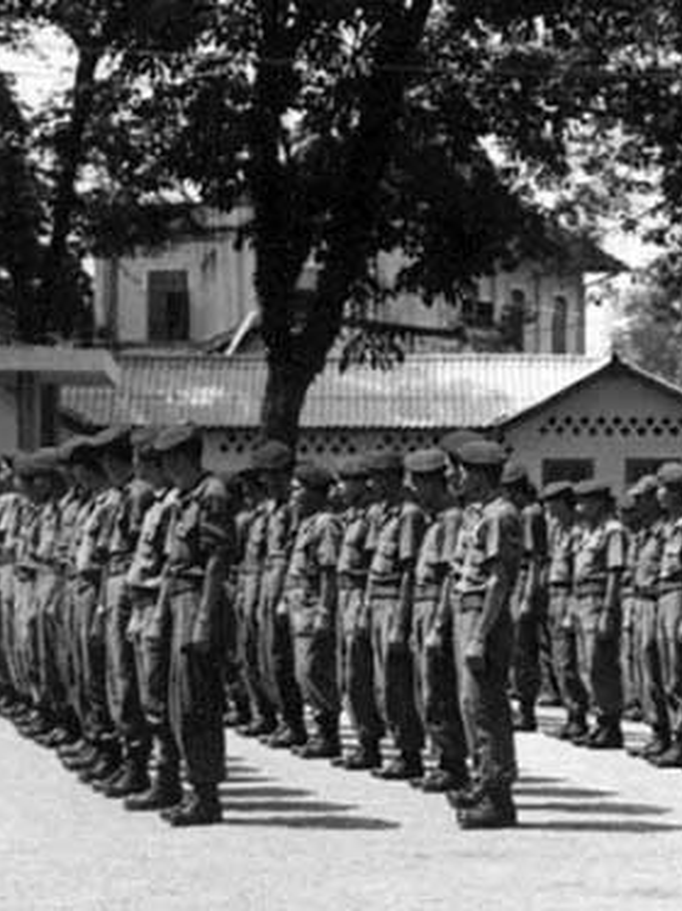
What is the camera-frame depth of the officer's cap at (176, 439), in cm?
1241.4
